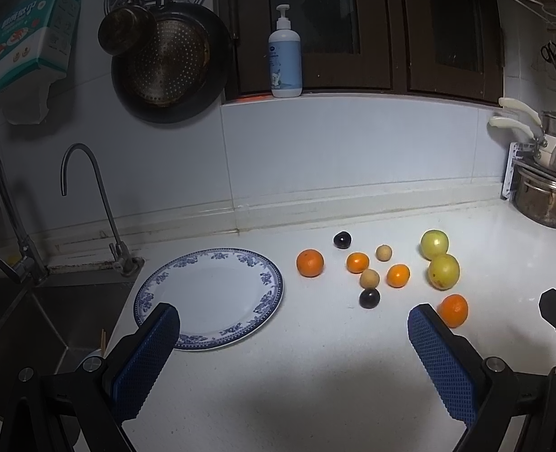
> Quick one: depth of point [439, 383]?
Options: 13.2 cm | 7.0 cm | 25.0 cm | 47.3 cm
7.0 cm
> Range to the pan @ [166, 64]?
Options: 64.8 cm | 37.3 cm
37.3 cm
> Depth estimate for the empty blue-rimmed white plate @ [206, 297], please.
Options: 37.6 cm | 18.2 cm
37.6 cm
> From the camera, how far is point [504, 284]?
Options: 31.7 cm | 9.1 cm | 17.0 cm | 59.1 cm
31.7 cm
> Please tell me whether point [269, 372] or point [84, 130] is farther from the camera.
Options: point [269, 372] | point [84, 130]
point [84, 130]
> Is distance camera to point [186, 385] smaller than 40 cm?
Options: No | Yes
Yes
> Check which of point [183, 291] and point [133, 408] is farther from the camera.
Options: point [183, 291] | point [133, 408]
point [183, 291]
